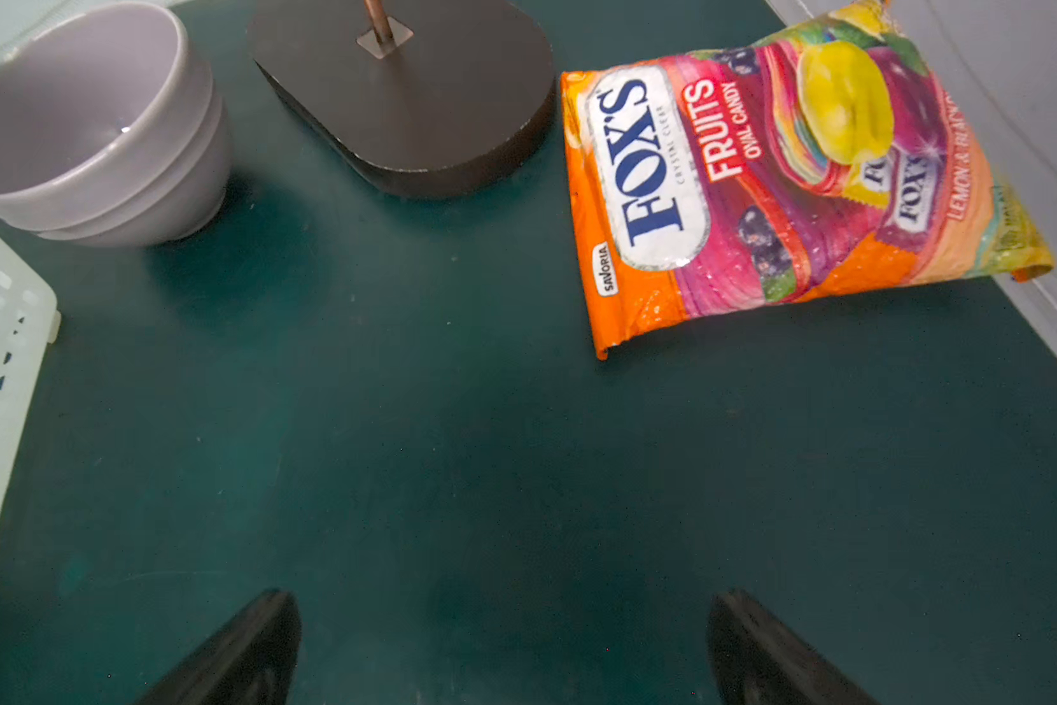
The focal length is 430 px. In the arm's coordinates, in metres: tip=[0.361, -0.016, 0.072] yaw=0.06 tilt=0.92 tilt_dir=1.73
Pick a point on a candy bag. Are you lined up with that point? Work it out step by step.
Candy bag: at (797, 178)
Where the gripper would land, going straight down: (518, 610)
Offset right in the image: about 0.112 m
Offset up in the image: about 0.138 m
Image right, in the arm's axes = (cos(yaw), sin(yaw)) = (cos(0.06), sin(0.06)) = (0.998, 0.060)
Image up, in the arm's axes = (-sin(yaw), cos(yaw)) = (-0.060, 0.998)
Move = offset right * image right + offset up * image up = 0.112 * (0.998, 0.060) + 0.138 * (-0.060, 0.998) = (0.103, 0.144) m
Target = tip + move = (0.361, -0.016) + (0.103, 0.144) = (0.464, 0.128) m
Distance to move = sqrt(0.103^2 + 0.144^2) = 0.177 m
Lined up (within 0.02 m)? 0.177 >= 0.02, so no
